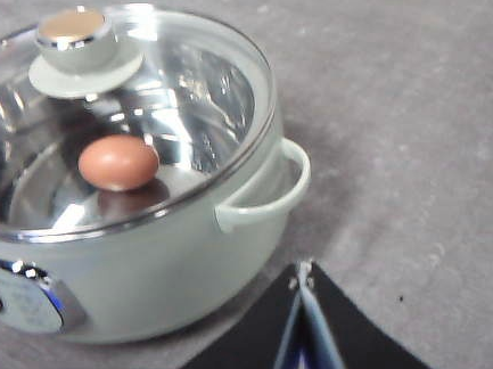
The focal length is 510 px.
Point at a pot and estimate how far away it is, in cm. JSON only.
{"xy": [70, 259], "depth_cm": 28.1}
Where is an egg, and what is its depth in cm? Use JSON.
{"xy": [117, 162], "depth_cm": 38.7}
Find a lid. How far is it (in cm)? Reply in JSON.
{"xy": [171, 79], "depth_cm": 42.7}
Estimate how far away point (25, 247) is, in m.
0.28
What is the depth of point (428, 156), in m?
0.49
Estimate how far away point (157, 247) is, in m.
0.29
